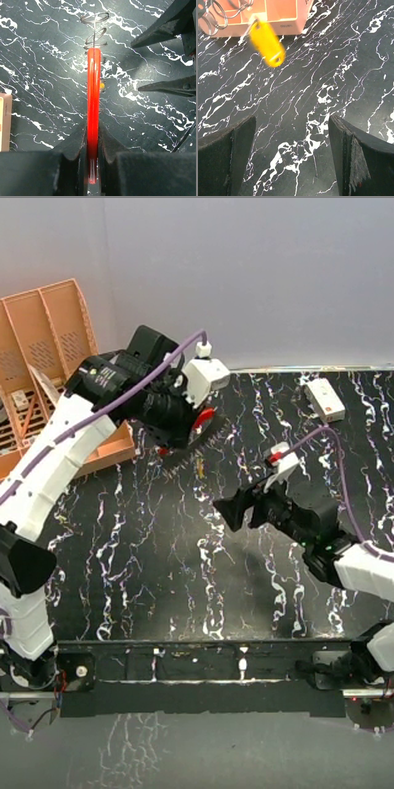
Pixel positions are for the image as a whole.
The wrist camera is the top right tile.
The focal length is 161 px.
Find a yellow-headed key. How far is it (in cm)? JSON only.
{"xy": [266, 43], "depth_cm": 14.9}
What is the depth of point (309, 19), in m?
0.417
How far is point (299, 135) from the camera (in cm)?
28.0
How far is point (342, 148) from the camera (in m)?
0.104
